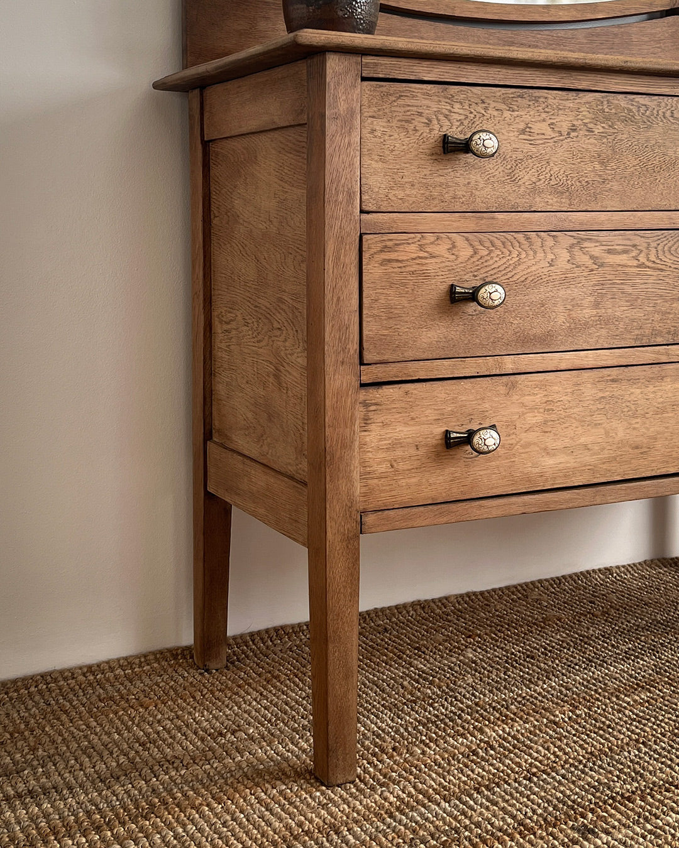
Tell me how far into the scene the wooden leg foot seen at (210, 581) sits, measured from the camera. 1.86 m
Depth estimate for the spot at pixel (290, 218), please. 1.59 m
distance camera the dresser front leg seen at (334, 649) 1.57 m
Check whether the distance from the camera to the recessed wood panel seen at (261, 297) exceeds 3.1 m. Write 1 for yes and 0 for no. 0
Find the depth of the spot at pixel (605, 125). 1.63 m
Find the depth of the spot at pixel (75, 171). 1.79 m
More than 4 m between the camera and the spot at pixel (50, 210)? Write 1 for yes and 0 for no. 0
